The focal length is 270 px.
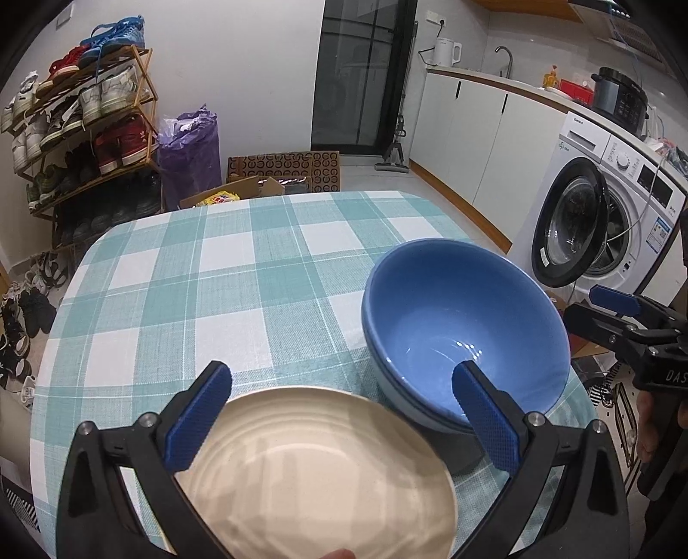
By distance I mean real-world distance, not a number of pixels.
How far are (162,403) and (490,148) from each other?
1606 millimetres

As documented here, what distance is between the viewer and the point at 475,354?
0.228 meters

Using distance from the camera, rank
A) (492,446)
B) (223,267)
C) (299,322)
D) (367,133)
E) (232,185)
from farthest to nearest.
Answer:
(367,133) > (232,185) > (223,267) > (299,322) > (492,446)

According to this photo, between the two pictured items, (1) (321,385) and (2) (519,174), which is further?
(2) (519,174)

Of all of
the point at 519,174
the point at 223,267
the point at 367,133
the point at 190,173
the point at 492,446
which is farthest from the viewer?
the point at 367,133

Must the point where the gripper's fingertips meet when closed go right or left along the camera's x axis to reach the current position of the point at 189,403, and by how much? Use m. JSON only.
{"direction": "left", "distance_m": 0.050}

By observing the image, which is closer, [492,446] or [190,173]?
[492,446]

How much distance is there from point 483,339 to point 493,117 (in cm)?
142.1

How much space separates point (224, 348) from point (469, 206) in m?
1.572

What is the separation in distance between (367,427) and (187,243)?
1.124 ft

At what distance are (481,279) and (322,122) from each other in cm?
176.1

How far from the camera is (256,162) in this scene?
0.973 m

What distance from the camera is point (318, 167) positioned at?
107.5 cm

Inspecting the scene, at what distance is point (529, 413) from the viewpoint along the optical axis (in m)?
0.062

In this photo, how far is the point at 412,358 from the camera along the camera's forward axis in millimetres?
230

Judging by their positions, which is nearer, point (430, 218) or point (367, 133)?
point (430, 218)

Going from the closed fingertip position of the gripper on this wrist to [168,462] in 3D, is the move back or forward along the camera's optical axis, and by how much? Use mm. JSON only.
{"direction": "back", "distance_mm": 81}

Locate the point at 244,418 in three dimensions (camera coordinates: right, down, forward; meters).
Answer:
(-0.073, 0.098, 0.169)

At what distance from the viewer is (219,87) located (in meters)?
0.721

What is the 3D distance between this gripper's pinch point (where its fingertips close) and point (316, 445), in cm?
9.7

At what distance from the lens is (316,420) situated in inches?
7.19

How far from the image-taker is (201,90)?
0.697 m

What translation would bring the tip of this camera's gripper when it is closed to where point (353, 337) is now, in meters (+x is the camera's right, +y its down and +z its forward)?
(0.012, 0.017, 0.132)

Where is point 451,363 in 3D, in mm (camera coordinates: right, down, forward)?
(104, 74, 228)

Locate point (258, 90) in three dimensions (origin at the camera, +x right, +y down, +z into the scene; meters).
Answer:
(-0.330, -0.769, 0.792)

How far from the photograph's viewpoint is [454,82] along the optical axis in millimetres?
1186

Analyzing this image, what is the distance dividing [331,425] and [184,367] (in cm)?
14.9
